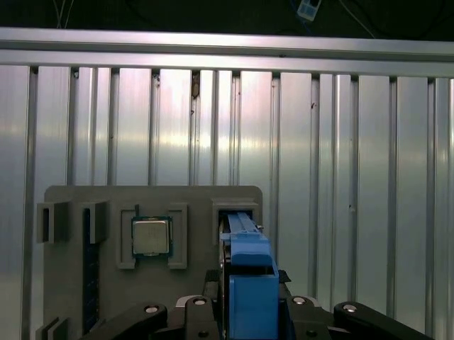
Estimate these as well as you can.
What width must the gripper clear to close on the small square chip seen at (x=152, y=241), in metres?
0.034 m.
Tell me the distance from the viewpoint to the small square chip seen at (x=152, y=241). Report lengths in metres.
0.253 m.
